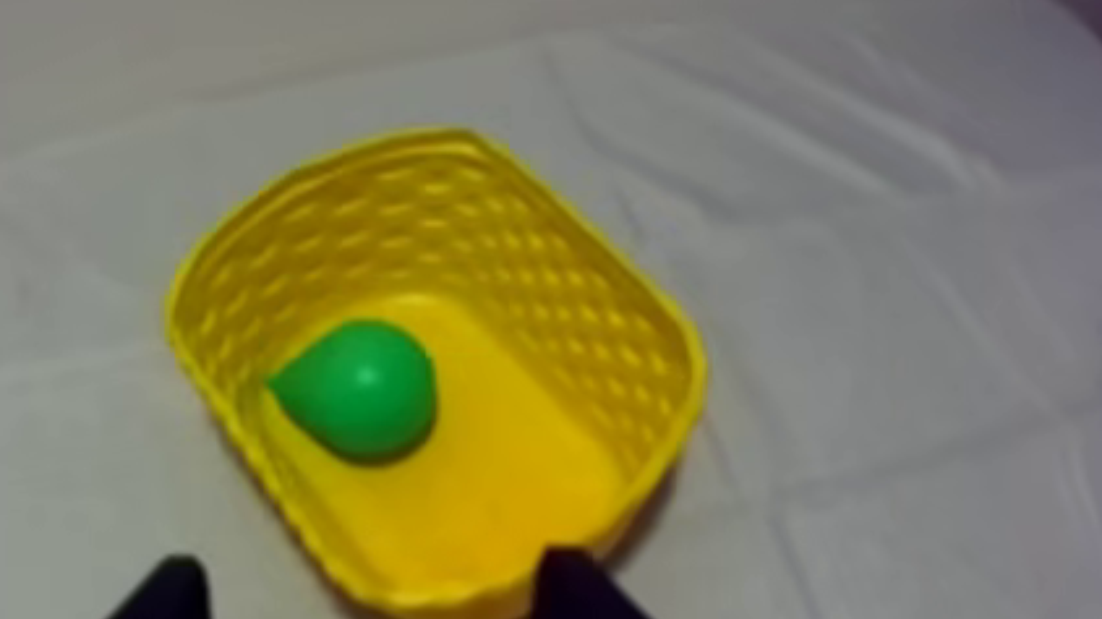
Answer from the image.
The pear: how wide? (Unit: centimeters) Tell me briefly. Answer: Around 6.7 centimetres across.
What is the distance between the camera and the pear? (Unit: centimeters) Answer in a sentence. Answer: The camera is 46.6 centimetres from the pear.
